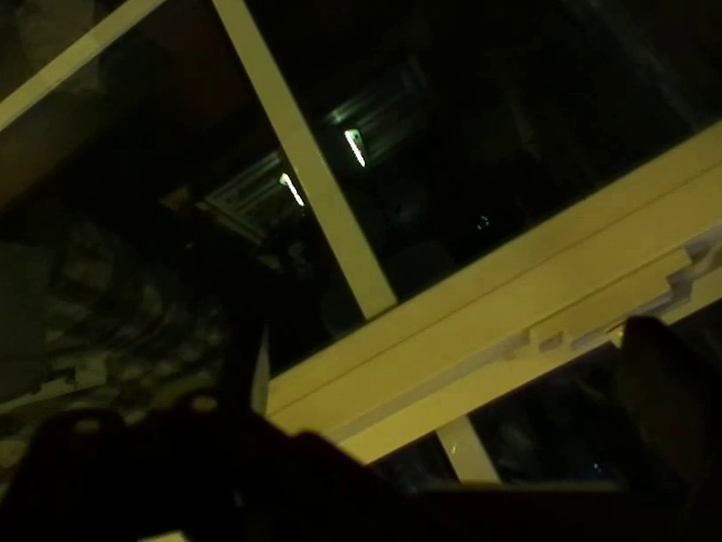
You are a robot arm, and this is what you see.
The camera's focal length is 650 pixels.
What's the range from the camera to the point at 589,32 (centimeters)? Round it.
Estimated at 30 cm.

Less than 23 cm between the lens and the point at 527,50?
no

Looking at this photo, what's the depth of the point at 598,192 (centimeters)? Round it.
About 25 cm from the camera.

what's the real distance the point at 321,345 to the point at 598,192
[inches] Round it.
Best guess: 5 in.

